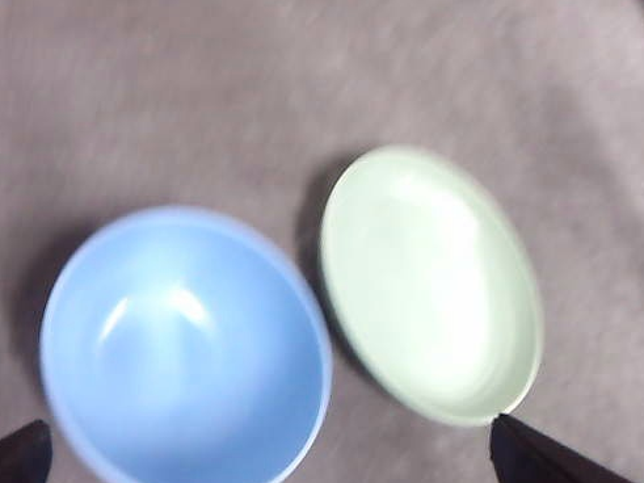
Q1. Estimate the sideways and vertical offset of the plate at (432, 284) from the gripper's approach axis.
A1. Right 11.3cm / down 7.5cm

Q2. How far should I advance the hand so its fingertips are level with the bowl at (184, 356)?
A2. Approx. 17.6cm

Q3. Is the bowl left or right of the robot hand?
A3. Left

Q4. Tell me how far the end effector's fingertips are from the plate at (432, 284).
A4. Approx. 32.9cm

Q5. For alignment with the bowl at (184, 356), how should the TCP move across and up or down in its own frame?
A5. Left 4.8cm / down 7.1cm

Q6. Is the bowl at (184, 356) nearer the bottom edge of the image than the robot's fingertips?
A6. No

